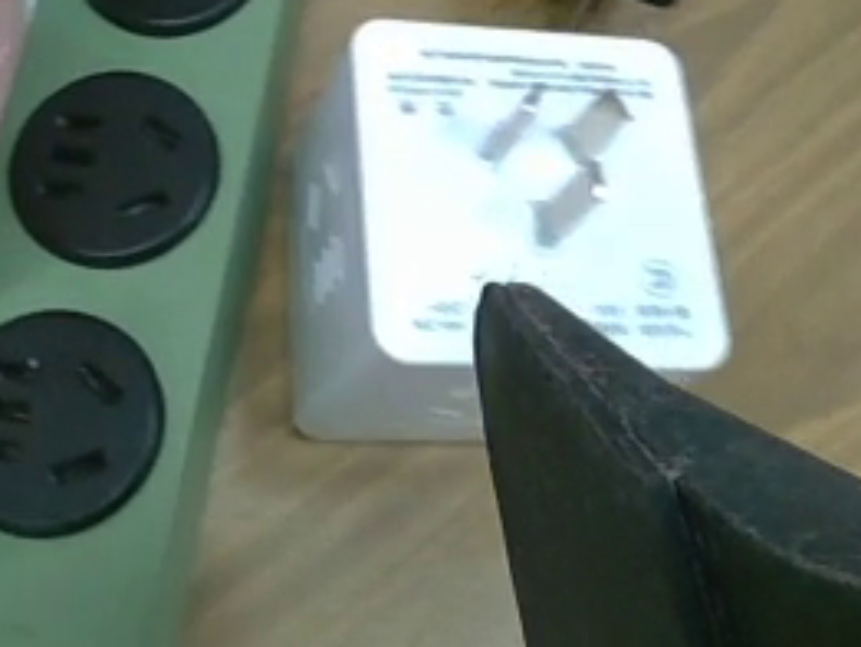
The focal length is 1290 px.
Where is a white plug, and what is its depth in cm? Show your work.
Position in the image: (468, 156)
Edge pixels: (290, 229), (708, 229)
Size in pixels = 708 - 290 = 418 px
Actual size ~ 7.4 cm
Depth = focal length * actual size / size in pixels = 1290 * 7.4 / 418 = 22.8 cm
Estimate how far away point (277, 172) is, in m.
0.264
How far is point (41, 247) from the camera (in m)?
0.217
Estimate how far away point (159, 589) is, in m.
0.200
